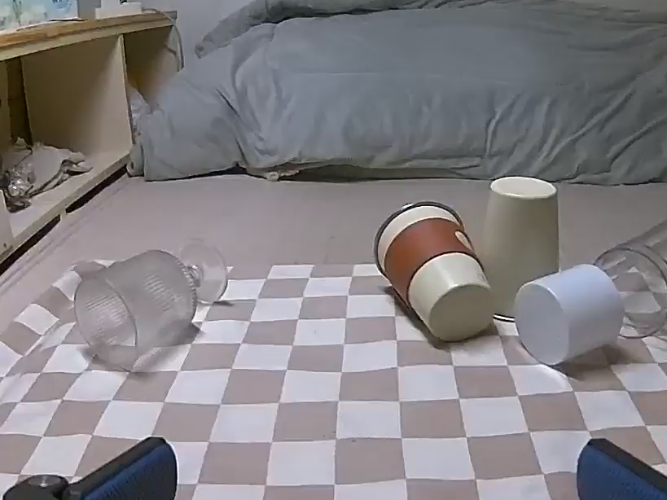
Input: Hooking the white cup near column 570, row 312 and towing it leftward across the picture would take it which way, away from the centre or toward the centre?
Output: toward the centre
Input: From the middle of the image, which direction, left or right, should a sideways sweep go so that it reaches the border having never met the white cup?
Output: left
